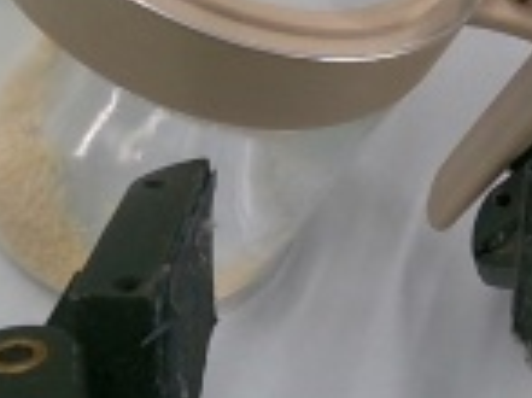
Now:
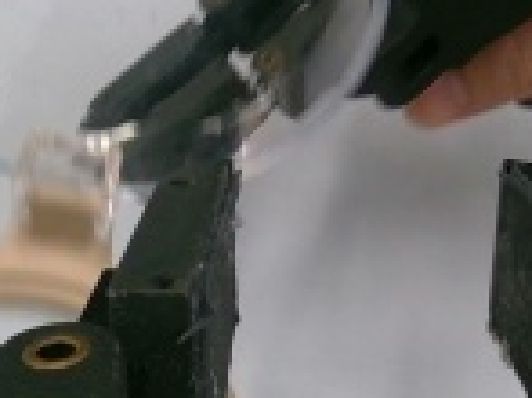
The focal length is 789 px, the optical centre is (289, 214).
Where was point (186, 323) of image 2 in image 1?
on the gripper
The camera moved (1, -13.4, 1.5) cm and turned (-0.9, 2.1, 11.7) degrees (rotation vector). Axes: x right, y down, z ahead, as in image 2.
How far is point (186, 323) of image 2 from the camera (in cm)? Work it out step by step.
In image 1: it moves with the camera, so can't triangulate
Estimated depth: about 7.5 cm
